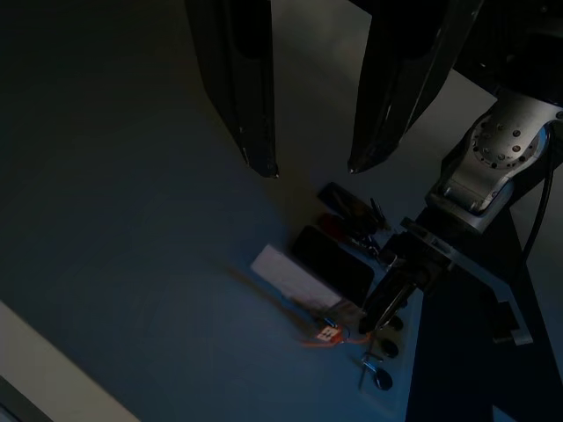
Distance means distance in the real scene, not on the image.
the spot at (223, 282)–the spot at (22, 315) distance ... 6.5 in.
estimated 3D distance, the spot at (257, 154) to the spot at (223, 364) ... 10.2 in.
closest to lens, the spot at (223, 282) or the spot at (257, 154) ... The spot at (257, 154).
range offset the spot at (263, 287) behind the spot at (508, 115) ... 3.0 in.
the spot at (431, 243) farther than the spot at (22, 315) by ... 2.5 in.
